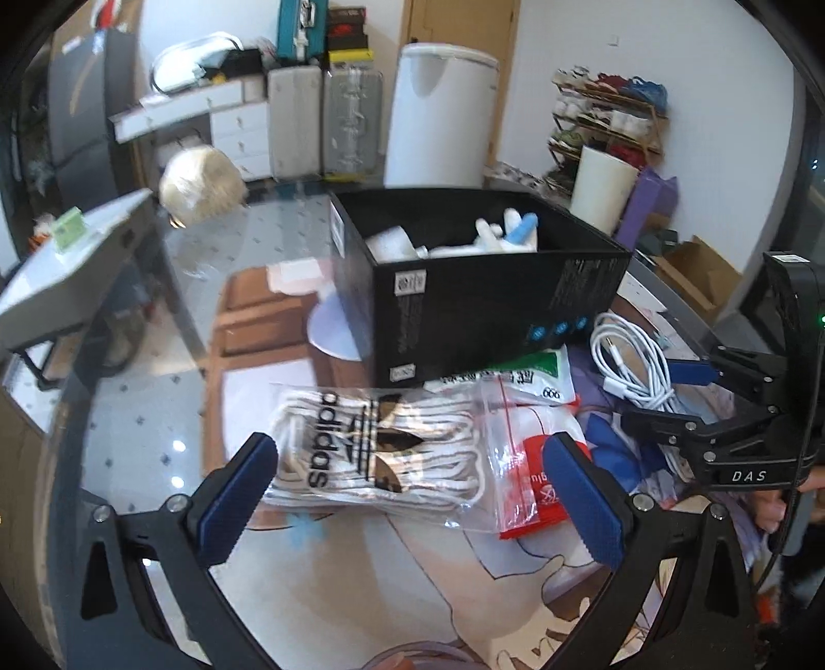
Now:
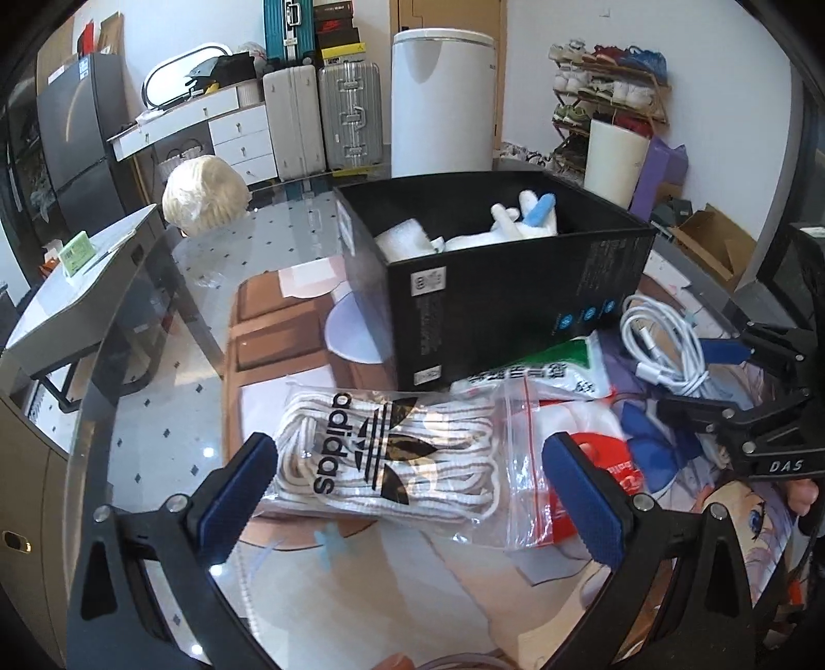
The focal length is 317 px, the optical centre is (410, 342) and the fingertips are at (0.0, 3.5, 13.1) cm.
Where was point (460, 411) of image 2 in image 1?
[441, 405]
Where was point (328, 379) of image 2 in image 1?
[308, 371]
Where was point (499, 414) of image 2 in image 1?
[477, 411]
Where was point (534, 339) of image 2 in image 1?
[507, 347]
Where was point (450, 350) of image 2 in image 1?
[426, 350]
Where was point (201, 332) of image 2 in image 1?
[184, 321]
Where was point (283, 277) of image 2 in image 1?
[271, 272]
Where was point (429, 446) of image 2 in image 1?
[415, 438]
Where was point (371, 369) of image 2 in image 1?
[350, 365]
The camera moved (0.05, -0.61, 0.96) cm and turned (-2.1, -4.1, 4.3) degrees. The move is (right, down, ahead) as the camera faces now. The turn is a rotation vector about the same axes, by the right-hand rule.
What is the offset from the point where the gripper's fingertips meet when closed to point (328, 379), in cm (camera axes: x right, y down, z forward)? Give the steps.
Same point in image 1: (308, 371)
Lens distortion: small
Without the rotation = (308, 371) rotated by (2.1, 4.1, -4.3) degrees = (335, 365)
Disparity in y = 365 - 379 = -14 px
Pixels from centre = 365 - 342 = 23 px
Depth = (focal length × move down - pixels from centre × move ahead) / disparity = (317 × (-0.61) - 23 × 0.96) / (-14) = (-193.37 - 22.08) / (-14) = -215.45 / (-14) = 15.4 cm
Right of the camera = (x - centre x) × depth / focal length = (328 - 410) × 15.4 / 317 = -4.0 cm
Down from the camera = (y - centre y) × depth / focal length = (379 - 342) × 15.4 / 317 = 1.8 cm
From the fingertips = (right, down, depth) - fingertips = (-4.0, 1.8, 15.4) - (0.0, 3.5, 13.1) = (-4.0, -1.7, 2.3) cm
Between the fingers? no
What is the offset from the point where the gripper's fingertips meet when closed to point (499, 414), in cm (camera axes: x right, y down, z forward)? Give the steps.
Same point in image 1: (477, 411)
Lens distortion: too large to triangulate
Depth ≈ 13.2 cm
Right of the camera ≈ 3.9 cm
Down from the camera ≈ 3.1 cm
From the fingertips = (right, down, depth) - fingertips = (3.9, 3.1, 13.2) - (0.0, 3.5, 13.1) = (3.9, -0.4, 0.1) cm
Between the fingers? maybe
